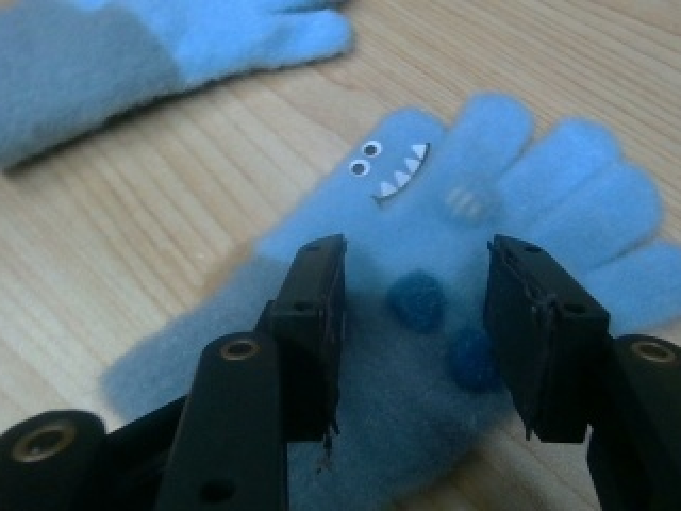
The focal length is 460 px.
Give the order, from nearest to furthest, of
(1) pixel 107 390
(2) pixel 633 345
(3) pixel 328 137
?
(2) pixel 633 345
(1) pixel 107 390
(3) pixel 328 137

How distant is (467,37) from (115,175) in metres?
0.117

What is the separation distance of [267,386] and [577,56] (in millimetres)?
142

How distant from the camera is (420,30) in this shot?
0.150 meters

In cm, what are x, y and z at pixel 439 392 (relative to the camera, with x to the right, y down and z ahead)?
(2.3, 3.1, 10.5)

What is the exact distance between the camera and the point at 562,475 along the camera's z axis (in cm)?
9.7

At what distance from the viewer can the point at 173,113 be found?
145 millimetres

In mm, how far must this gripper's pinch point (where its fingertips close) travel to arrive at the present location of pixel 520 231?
34

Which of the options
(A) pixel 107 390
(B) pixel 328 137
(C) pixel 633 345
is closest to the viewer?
(C) pixel 633 345

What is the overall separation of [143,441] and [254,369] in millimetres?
18

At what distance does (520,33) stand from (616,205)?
0.221ft

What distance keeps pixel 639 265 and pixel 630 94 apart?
0.057m

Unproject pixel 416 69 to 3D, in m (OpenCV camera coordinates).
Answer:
(0.024, -0.059, 0.144)

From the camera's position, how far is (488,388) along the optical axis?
0.104 meters

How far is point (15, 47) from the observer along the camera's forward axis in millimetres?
135

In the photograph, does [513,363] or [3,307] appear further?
[3,307]

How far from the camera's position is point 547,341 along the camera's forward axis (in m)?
0.068

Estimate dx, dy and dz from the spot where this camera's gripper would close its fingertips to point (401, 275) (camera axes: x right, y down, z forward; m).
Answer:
(-0.001, -0.001, 0.005)

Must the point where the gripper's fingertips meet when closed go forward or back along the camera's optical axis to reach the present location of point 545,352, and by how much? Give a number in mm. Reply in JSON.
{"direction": "back", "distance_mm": 43}

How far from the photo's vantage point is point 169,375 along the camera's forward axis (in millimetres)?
112

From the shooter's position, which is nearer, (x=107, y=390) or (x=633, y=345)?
(x=633, y=345)

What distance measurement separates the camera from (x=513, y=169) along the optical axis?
4.96 inches

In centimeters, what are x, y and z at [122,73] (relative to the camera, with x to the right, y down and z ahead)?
(-6.1, -5.1, 13.4)

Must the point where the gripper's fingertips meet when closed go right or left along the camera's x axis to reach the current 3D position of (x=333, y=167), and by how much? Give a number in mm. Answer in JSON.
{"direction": "left", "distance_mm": 18}

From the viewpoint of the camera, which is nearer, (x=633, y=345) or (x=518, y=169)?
(x=633, y=345)

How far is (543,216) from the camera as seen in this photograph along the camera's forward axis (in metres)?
0.120

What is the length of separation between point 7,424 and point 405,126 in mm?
125
